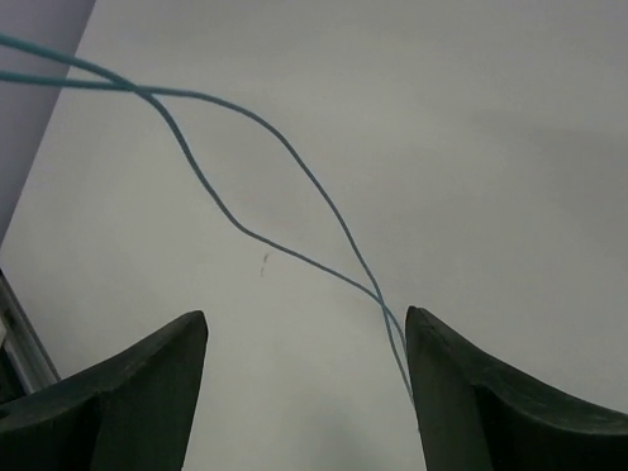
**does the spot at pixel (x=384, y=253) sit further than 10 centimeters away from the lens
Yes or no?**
Yes.

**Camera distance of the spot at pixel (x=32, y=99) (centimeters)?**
62.8 centimeters.

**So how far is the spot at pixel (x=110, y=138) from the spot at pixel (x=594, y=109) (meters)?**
0.404 meters.

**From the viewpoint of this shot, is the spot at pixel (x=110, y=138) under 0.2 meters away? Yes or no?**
No.

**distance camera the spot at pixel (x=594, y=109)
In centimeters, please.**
18.8 centimeters.

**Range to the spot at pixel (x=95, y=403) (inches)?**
3.2 inches.

